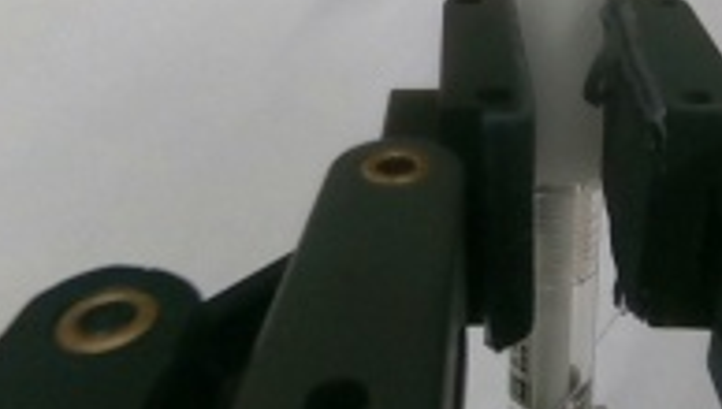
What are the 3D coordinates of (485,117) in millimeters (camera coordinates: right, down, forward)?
(13, -9, 82)

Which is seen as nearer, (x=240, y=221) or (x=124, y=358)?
(x=124, y=358)

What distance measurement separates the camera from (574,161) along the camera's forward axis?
0.10 metres

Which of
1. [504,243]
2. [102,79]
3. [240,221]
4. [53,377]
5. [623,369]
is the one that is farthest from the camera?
[102,79]

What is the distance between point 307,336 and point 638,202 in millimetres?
41

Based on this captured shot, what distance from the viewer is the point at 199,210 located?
0.853 ft

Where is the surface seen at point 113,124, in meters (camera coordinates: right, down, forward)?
(-0.078, -0.027, 0.277)

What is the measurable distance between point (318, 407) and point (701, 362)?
191mm

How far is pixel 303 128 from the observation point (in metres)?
0.27

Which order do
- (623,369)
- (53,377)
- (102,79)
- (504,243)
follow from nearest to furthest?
1. (53,377)
2. (504,243)
3. (623,369)
4. (102,79)

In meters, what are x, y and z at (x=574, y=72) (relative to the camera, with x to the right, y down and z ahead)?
(0.026, -0.016, 0.093)

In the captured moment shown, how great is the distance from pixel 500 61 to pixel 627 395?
15.9cm

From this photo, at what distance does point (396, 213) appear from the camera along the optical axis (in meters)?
0.07

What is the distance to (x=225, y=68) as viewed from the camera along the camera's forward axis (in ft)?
0.92

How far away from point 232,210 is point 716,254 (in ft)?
0.63

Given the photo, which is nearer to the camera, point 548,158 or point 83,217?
point 548,158

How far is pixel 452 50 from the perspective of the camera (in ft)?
0.31

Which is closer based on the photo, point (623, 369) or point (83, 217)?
point (623, 369)

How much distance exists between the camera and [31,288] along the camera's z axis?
256 millimetres

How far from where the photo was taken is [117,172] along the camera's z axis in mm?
269

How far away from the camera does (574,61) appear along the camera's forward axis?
9.3 centimetres

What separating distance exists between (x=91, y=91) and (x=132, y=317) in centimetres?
22.9
